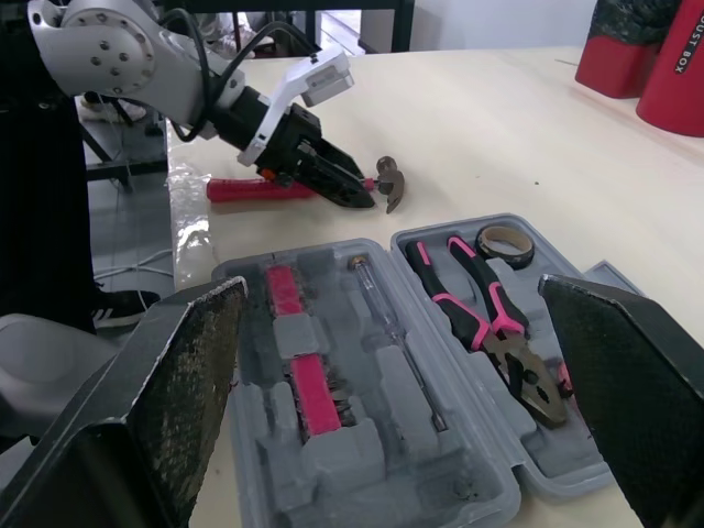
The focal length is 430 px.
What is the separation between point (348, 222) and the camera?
373mm

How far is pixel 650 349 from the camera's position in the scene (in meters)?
0.06

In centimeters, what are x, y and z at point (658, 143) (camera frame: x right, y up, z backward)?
(38.4, 15.4, -53.4)

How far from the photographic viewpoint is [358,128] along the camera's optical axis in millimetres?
512

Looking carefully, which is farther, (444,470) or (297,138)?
(297,138)

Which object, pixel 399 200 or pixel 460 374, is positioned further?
pixel 399 200

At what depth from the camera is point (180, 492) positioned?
6.4 cm

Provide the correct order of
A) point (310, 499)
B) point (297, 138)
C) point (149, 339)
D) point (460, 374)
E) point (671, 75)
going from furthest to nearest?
point (671, 75) > point (297, 138) > point (460, 374) > point (310, 499) > point (149, 339)

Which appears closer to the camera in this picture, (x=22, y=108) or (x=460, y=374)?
(x=460, y=374)

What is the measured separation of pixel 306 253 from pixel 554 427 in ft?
0.60

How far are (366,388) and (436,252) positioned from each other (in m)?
0.13

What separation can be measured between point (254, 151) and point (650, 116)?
54.1cm

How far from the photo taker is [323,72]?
0.31m

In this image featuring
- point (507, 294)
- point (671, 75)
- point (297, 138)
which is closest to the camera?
point (507, 294)

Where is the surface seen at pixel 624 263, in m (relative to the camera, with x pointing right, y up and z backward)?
(0.226, 0.002, -0.355)

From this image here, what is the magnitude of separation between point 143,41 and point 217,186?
0.13 metres

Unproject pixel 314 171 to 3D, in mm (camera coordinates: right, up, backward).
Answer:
(-33, 79, -358)

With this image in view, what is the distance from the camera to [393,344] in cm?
25.4

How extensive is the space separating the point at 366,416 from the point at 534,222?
258 mm

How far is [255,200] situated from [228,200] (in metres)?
0.02

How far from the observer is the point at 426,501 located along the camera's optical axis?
19.9 centimetres

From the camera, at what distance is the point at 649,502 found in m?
0.07

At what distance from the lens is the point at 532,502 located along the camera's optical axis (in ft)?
0.67
